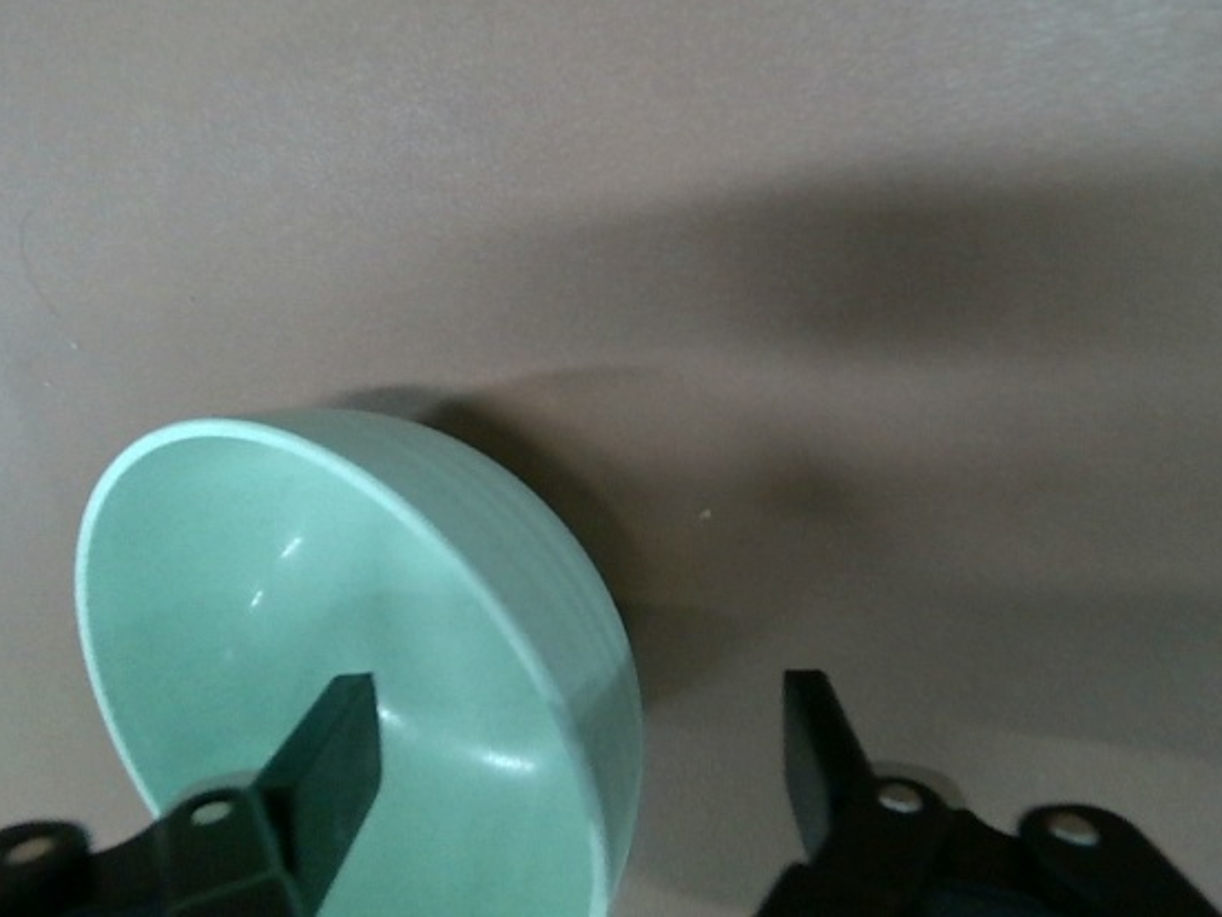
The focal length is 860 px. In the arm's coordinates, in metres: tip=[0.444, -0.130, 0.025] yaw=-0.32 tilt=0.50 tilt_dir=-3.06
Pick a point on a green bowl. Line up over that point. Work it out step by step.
Green bowl: pixel (344, 652)
Where the gripper would land: (650, 618)
Gap right in the image ≈ -0.086 m
Gap up in the image ≈ -0.029 m
Image right, in the arm's axes = (cos(yaw), sin(yaw)) = (cos(-0.32), sin(-0.32)) = (0.949, -0.315)
Image up, in the arm's axes = (-sin(yaw), cos(yaw)) = (0.315, 0.949)
Move = gap right * image right + gap up * image up = -0.086 * (0.949, -0.315) + (-0.029) * (0.315, 0.949) = (-0.091, 0.000) m
Target = tip + move = (0.444, -0.130) + (-0.091, 0.000) = (0.353, -0.130) m
Distance to move = sqrt((-0.091)^2 + 0.000^2) = 0.091 m
Lined up before moving (within 0.02 m)? 0.091 >= 0.02, so no
